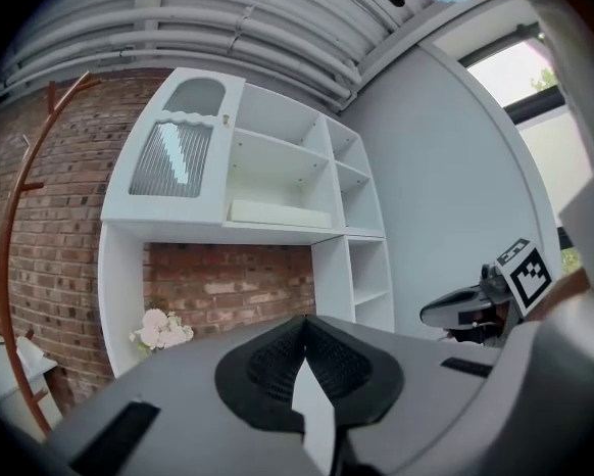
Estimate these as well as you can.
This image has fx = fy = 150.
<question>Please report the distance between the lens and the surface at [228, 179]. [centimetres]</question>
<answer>Approx. 61.6 centimetres</answer>
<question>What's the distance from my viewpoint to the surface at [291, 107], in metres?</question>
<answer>Approx. 0.612 metres</answer>
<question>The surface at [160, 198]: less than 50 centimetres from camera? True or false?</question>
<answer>True</answer>
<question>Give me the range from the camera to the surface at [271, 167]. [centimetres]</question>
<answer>Approx. 62.0 centimetres</answer>
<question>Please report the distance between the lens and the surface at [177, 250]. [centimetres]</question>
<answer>Approx. 52.8 centimetres</answer>
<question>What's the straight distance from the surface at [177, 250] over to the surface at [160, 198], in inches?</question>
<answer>Approx. 13.0 inches</answer>
